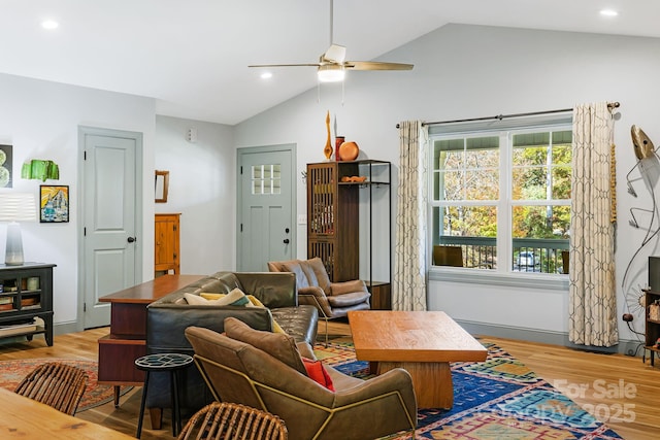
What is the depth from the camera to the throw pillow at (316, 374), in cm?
294.3
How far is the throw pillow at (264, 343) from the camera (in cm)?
278.9
